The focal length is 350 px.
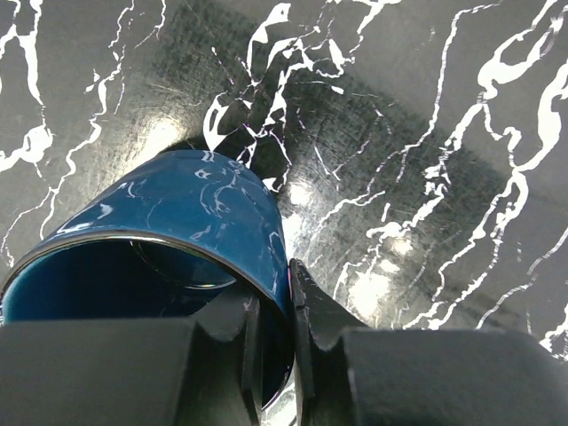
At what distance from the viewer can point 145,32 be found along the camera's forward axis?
0.158 metres

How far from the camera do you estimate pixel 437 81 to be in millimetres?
178

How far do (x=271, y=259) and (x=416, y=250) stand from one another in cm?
13.2

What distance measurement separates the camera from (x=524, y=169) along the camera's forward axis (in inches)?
7.86

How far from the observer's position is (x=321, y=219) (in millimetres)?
198

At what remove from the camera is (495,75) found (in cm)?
18.0

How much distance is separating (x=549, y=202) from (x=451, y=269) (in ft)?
0.231

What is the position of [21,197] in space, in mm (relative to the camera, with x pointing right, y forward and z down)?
(-138, 178, -10)

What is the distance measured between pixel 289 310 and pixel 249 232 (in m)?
0.027

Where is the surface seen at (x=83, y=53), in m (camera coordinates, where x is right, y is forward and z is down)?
(-0.093, 0.159, -0.075)

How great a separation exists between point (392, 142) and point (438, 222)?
0.191 feet

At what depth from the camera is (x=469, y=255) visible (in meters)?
0.216

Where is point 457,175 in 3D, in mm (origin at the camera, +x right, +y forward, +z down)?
(98, 197, -23)

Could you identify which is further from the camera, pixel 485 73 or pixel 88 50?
pixel 485 73

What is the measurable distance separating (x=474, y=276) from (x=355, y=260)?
0.082 metres

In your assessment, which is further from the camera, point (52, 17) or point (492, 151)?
point (492, 151)

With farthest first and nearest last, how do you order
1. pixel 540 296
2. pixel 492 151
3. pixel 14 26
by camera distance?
pixel 540 296 > pixel 492 151 > pixel 14 26

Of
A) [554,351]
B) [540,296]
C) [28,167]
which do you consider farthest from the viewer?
[540,296]

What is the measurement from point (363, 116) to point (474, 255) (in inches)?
4.54

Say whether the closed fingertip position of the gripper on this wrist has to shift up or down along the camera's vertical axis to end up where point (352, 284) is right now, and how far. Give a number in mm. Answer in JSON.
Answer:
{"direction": "down", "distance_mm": 23}

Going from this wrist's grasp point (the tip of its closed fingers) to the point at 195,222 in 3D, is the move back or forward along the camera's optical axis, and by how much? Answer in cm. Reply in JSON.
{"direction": "back", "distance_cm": 5.0}

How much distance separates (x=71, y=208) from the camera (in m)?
0.183

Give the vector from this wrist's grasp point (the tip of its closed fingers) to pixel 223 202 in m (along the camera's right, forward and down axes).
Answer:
(-0.019, -0.033, -0.024)

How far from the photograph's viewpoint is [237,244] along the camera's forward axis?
0.101 metres

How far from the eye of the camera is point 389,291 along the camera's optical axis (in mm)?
220

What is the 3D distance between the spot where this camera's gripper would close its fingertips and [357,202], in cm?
6.9

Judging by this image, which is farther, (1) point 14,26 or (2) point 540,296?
(2) point 540,296
